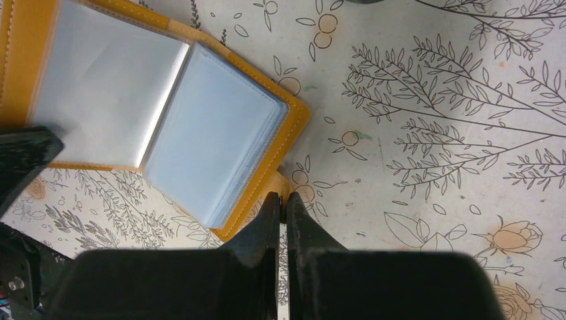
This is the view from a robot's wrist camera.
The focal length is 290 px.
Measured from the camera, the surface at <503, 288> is 143mm away.
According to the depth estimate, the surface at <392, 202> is 152mm from the camera.
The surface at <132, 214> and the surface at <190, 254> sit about 221mm from each other.
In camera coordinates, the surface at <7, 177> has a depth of 132mm.
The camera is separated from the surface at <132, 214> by 223mm.
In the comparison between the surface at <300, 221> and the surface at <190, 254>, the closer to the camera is the surface at <190, 254>.
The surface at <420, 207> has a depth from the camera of 148mm.
